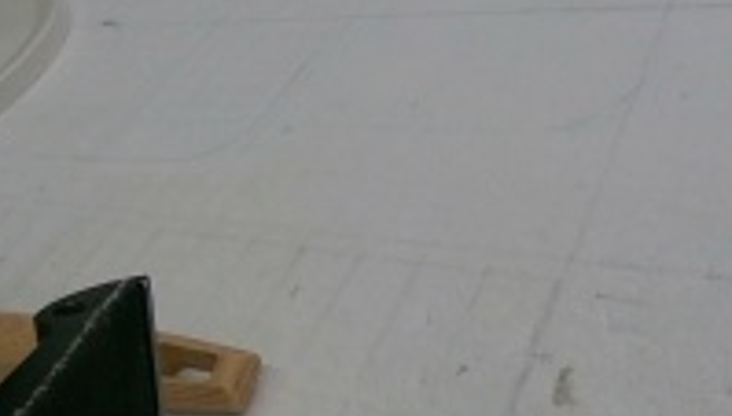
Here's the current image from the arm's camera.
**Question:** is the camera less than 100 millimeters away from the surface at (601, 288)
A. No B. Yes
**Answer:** A. No

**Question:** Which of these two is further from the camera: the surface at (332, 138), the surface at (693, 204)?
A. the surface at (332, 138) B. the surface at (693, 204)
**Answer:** A. the surface at (332, 138)

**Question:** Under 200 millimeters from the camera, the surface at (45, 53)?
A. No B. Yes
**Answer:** A. No

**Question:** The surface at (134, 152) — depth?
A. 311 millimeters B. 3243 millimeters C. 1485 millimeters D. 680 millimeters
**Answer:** A. 311 millimeters

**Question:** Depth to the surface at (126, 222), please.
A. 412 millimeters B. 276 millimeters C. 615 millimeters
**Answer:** B. 276 millimeters

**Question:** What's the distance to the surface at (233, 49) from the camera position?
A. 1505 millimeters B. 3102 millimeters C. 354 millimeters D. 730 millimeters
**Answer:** C. 354 millimeters

